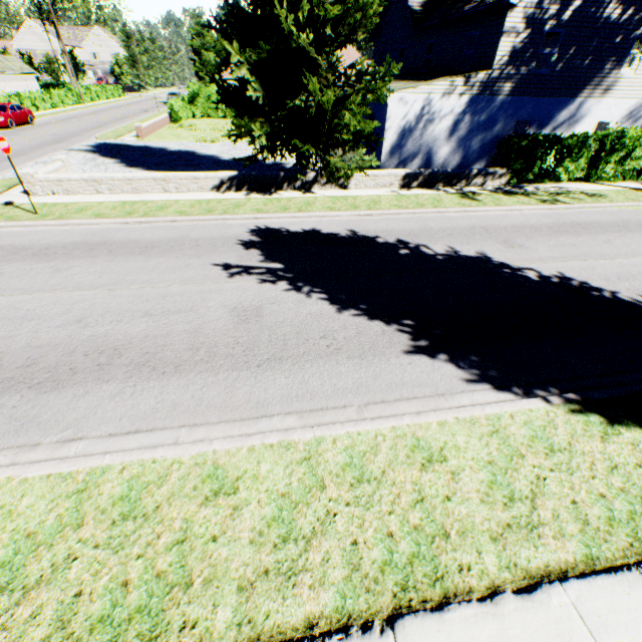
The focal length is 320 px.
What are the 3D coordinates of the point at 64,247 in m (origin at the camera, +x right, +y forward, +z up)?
(-7.30, 9.14, 2.10)

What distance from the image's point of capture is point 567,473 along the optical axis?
407 cm

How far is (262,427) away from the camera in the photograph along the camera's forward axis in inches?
182

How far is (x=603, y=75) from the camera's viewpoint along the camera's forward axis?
645 inches

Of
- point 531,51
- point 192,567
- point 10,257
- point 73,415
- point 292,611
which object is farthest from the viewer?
point 531,51

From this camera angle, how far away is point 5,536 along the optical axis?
338 cm

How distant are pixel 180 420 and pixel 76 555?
1750 millimetres

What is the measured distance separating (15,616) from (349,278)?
730cm

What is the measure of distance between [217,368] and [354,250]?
5.61m

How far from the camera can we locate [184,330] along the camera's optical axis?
6309mm

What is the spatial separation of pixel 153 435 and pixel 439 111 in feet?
61.5

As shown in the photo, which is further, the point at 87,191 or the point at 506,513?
the point at 87,191

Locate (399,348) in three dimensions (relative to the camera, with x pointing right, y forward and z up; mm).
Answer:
(1485, 6055, -520)

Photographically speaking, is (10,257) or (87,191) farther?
(87,191)

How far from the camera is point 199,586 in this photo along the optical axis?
3090 mm

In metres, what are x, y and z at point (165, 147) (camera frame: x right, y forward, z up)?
(-10.46, 21.53, 11.61)

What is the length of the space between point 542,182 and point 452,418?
1656 cm

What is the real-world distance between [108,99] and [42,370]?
7172 centimetres

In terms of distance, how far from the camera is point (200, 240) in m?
9.76

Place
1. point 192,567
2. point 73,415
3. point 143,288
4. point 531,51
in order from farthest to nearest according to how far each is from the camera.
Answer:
point 531,51, point 143,288, point 73,415, point 192,567

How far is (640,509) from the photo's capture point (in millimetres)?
3756

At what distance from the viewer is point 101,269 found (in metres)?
8.16

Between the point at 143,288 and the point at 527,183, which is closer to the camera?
the point at 143,288
